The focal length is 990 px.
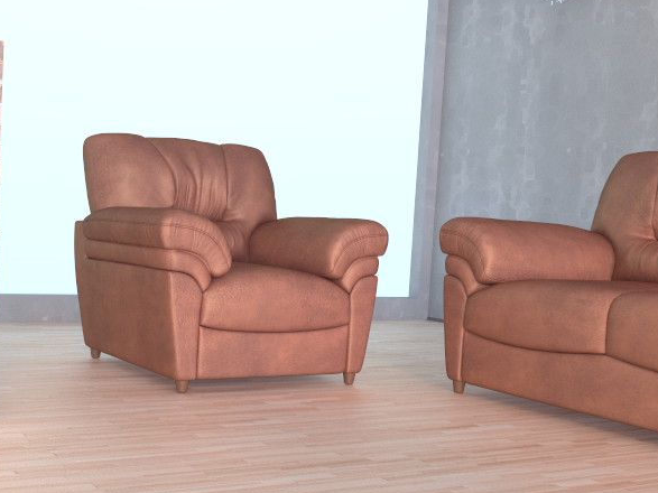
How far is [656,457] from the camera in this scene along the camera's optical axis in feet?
9.35

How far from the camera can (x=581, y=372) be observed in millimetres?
3204

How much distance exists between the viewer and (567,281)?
3383 mm

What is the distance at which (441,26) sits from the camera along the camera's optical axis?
21.1 ft

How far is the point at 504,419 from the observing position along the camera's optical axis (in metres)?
3.26

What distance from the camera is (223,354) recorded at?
11.1ft

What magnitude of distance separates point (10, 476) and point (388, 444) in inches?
42.0

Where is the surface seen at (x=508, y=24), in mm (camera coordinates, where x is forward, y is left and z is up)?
(6015, -1055, 1313)

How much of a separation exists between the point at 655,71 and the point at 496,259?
6.88ft

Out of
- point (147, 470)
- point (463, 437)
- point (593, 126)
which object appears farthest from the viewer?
point (593, 126)

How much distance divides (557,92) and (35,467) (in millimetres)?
4161

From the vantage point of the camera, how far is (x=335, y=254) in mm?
3631

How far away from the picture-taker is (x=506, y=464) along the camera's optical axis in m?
2.64

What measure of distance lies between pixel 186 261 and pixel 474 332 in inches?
42.3

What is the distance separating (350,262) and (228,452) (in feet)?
4.14

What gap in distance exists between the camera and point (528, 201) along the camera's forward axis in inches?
229

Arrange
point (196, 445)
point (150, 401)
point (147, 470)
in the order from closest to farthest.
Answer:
point (147, 470) < point (196, 445) < point (150, 401)

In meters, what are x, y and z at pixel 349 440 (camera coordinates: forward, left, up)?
(2.79, -0.06, -0.55)

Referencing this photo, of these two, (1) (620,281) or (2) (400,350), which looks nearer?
(1) (620,281)

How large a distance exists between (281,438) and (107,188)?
4.97 feet

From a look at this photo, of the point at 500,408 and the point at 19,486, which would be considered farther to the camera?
the point at 500,408

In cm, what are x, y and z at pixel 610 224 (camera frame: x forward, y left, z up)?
(401, -110, 8)
